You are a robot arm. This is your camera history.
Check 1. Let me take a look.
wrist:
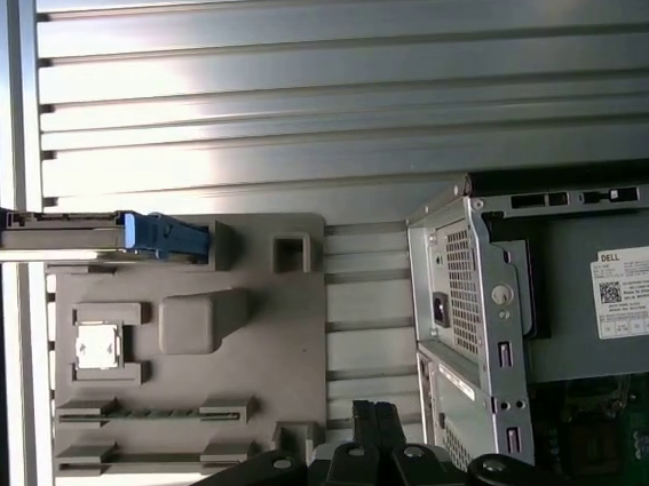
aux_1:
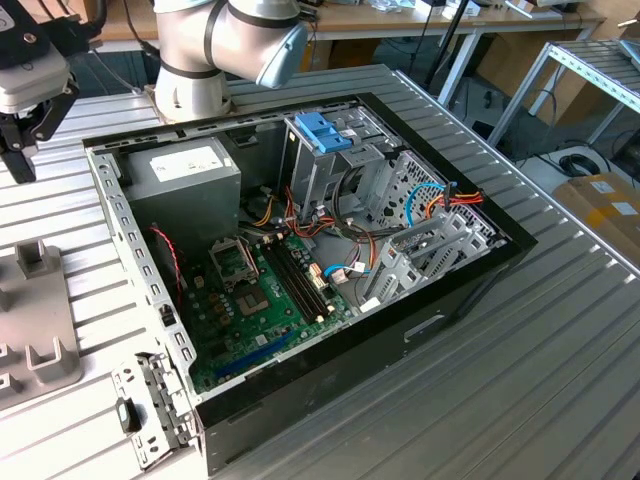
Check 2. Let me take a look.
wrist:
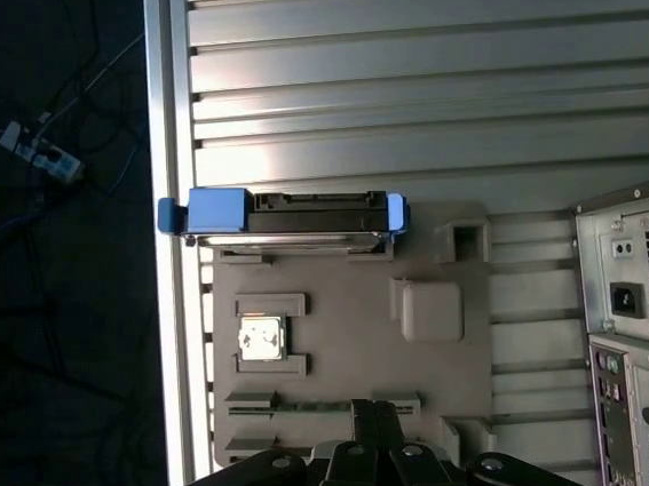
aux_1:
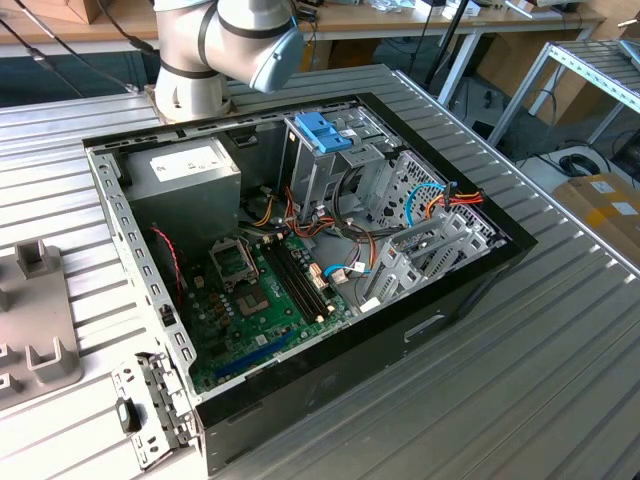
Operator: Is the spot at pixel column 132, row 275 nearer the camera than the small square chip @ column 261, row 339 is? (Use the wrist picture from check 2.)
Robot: no
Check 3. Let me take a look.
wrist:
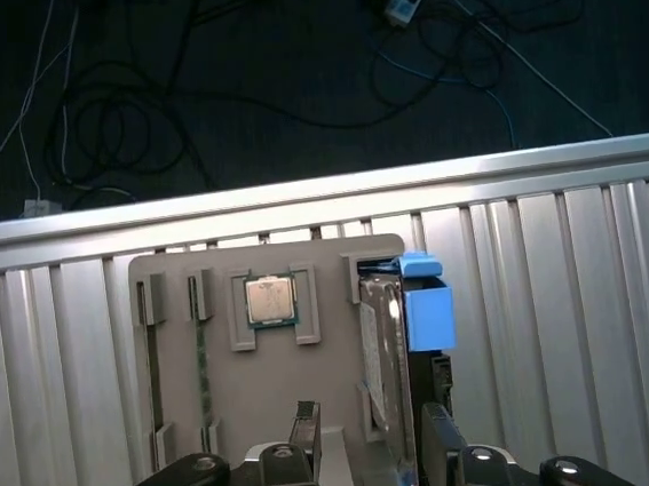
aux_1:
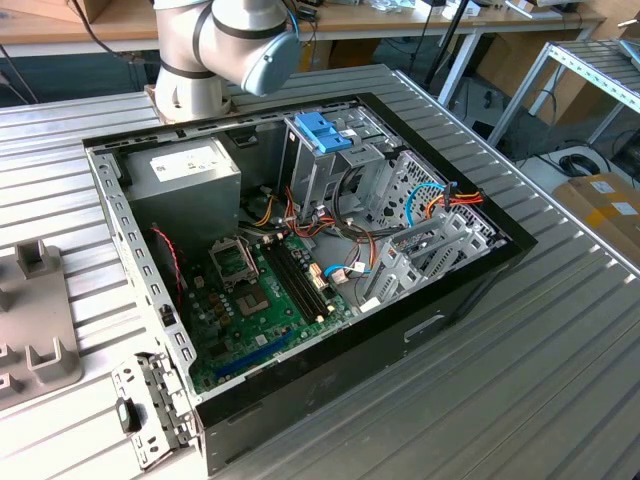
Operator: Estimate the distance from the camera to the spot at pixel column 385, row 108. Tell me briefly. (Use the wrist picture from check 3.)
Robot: The depth is 1193 millimetres.
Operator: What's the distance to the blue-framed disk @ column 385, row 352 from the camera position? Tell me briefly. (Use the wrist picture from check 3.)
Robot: That's 222 millimetres.
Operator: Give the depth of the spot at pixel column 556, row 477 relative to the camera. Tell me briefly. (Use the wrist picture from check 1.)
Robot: It's about 100 millimetres away.
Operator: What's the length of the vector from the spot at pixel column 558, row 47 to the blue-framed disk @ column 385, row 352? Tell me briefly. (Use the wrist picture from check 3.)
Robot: Roughly 1301 millimetres in a straight line.
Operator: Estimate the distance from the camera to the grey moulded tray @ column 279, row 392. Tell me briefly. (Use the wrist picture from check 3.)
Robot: Close to 334 millimetres.
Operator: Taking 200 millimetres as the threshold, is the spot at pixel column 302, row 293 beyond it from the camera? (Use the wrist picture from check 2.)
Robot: yes
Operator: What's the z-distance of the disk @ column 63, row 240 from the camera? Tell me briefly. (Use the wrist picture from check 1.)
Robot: About 223 millimetres.
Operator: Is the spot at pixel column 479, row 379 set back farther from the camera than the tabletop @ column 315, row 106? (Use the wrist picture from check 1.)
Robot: no
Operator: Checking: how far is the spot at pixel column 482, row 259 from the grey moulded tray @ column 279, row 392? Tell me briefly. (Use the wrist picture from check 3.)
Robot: 186 millimetres or so.
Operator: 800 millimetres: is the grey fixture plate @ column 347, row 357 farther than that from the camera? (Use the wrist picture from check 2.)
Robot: no
